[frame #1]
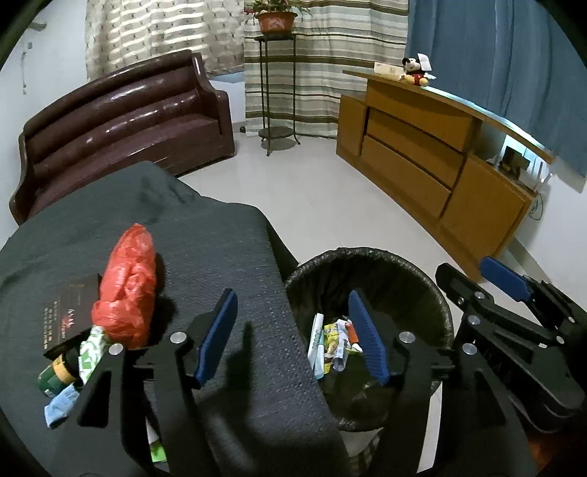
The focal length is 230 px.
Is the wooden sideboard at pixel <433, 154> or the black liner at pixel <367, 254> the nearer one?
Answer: The black liner.
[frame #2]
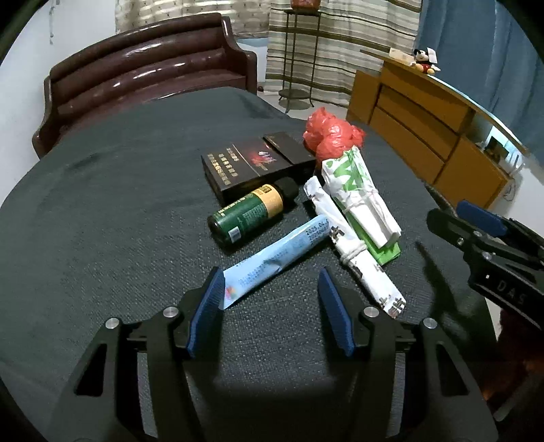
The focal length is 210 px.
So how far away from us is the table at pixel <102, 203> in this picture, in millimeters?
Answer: 159 mm.
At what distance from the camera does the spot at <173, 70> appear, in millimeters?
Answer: 1310 mm.
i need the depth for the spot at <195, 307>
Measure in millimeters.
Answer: 78 mm.
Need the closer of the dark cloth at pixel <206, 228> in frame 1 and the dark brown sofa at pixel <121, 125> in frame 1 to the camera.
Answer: The dark cloth.
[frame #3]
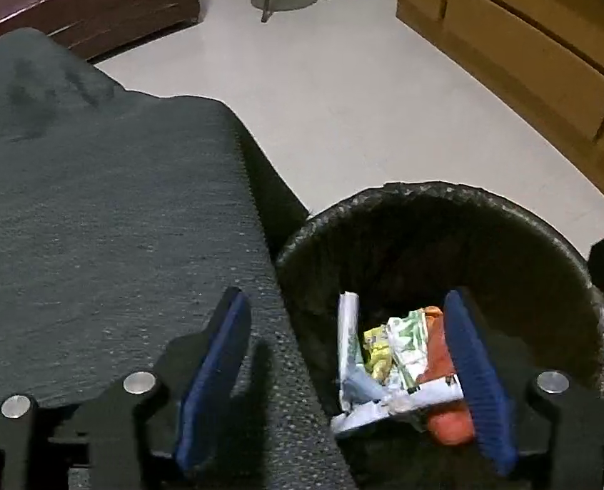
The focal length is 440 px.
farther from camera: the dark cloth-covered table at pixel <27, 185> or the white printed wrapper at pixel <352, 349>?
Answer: The white printed wrapper.
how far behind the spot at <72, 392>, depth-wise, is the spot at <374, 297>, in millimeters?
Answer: 249 mm.
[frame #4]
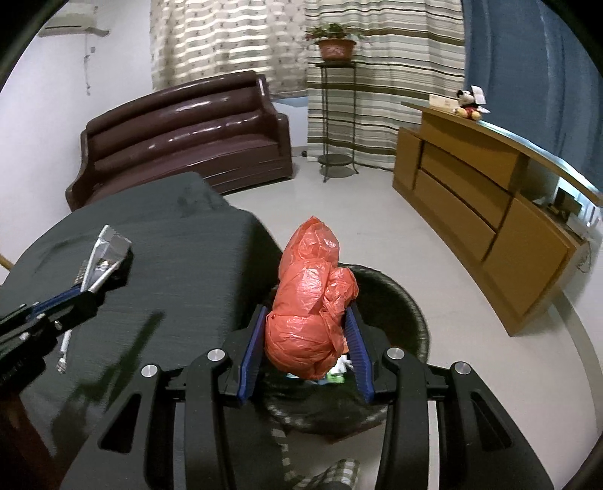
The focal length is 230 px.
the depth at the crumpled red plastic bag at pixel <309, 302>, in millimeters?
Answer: 108 mm.
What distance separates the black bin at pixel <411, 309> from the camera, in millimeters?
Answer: 277 mm.
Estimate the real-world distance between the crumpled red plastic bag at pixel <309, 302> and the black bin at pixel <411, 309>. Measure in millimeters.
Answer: 224 mm.
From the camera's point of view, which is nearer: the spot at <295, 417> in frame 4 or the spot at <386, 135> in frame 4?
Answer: The spot at <295, 417> in frame 4.
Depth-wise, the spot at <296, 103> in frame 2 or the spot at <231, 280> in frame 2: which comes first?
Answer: The spot at <231, 280> in frame 2.
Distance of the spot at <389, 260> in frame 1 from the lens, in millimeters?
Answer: 303 mm.
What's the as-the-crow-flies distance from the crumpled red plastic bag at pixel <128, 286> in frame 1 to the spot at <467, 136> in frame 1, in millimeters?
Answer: 1016 mm.
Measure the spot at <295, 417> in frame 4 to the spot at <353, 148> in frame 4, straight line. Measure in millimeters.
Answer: 1975 mm.
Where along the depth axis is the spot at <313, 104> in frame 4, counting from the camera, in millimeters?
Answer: 1800 mm.
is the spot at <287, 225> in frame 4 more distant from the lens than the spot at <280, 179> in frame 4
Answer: No.
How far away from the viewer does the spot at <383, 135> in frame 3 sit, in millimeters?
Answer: 1118 mm.
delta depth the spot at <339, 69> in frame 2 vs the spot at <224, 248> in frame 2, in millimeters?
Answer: 1373 mm.
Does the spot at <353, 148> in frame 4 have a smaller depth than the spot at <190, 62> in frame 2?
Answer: No.
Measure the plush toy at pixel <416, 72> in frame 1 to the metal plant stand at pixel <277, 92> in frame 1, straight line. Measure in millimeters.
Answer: 1155 mm.
